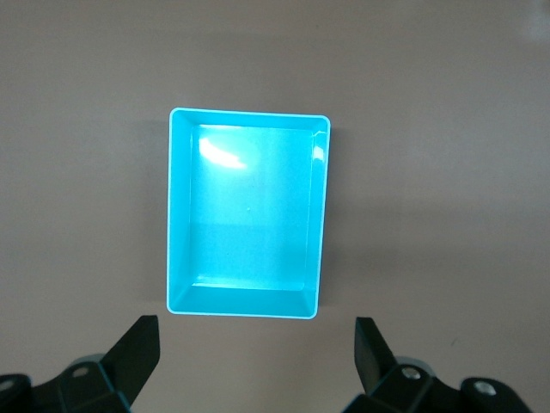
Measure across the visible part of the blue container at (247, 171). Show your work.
Real size ≈ 32.8 cm
Opposite edges: (240, 315), (250, 113)
Size in pixels = sqrt((250 - 240)^2 + (315 - 113)^2) = 202 px
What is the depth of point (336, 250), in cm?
63.0
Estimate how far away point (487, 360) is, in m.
0.667
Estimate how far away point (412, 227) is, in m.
0.630
